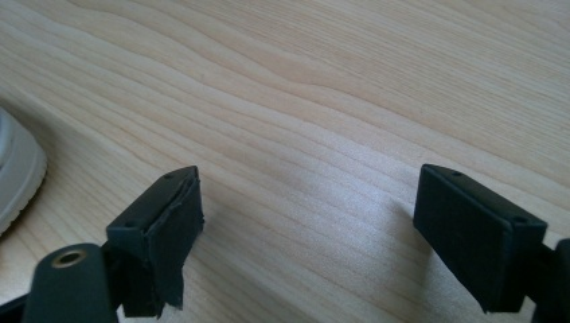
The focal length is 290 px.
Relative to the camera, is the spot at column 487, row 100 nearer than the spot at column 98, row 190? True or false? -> false
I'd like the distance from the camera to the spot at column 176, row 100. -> approx. 5.2 inches
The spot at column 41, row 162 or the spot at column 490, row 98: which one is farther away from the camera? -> the spot at column 490, row 98
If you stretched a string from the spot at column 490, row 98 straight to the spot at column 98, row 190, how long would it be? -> approx. 6.7 inches
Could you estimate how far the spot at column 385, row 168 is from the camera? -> approx. 4.5 inches
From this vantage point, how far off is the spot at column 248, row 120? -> approx. 4.9 inches
